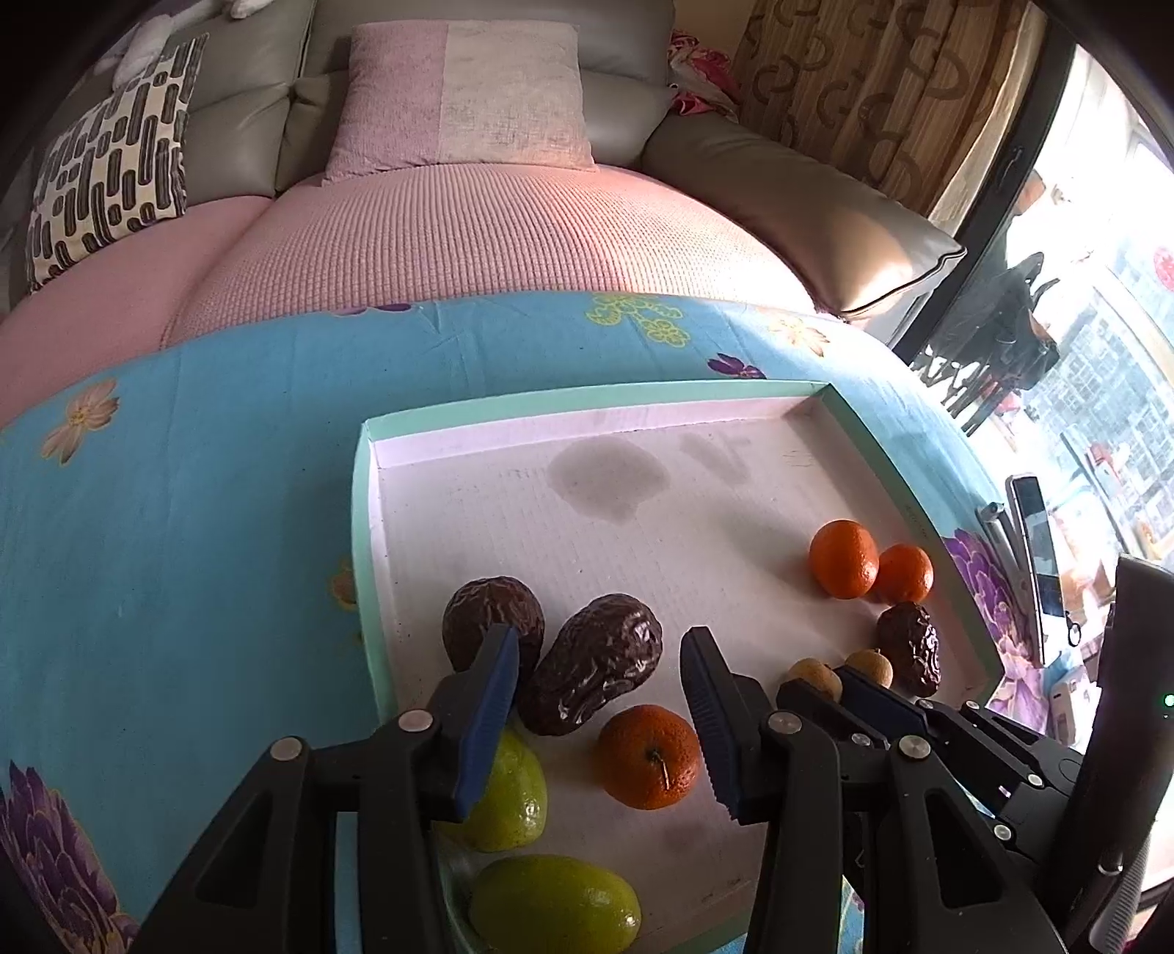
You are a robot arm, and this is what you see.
Would you say the wrinkled dark date near (605, 650) is wider than 2 inches? (yes/no) Answer: no
Which is nearer to us in this shot, the orange fruit near (646, 750) or the blue flowered cloth? Answer: the orange fruit
Which is the closer of the two, the wrinkled dark date near (605, 650) or the tan fruit near (817, 674)? Answer: the wrinkled dark date
